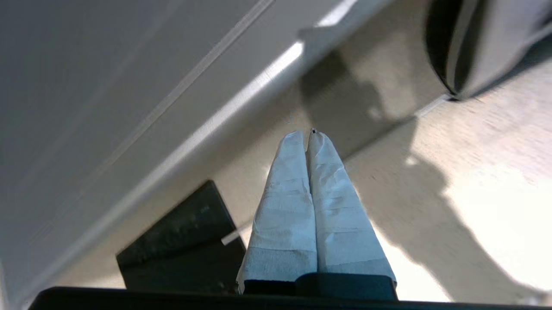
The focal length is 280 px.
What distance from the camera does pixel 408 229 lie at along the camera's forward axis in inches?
13.55

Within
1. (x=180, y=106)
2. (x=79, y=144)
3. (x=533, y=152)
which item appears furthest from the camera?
(x=533, y=152)

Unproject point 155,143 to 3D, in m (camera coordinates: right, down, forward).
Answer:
(-0.063, -0.006, 0.143)

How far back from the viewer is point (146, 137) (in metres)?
0.146

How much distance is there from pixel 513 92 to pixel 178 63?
1.175 feet

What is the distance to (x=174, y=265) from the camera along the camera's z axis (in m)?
0.505

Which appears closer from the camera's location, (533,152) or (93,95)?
(93,95)

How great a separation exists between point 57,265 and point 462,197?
0.390m

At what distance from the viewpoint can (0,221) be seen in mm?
217

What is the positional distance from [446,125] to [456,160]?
0.145 feet

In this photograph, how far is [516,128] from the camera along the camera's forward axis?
0.997 feet

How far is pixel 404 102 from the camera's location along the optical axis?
0.353 metres

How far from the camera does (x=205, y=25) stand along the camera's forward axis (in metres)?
0.131

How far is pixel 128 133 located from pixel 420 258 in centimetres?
34.5

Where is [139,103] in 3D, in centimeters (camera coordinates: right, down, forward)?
(-7.4, -2.8, 14.9)

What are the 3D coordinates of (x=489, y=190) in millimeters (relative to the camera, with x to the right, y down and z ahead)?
(241, 40, 310)

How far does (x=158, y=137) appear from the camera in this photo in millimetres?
143

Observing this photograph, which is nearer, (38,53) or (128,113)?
(128,113)

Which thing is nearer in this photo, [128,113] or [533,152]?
[128,113]

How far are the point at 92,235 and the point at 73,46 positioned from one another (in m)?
0.128

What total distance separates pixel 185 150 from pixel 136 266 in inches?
20.72

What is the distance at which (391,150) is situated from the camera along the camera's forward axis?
36.0cm

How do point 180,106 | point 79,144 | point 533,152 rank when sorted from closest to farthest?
point 180,106, point 79,144, point 533,152
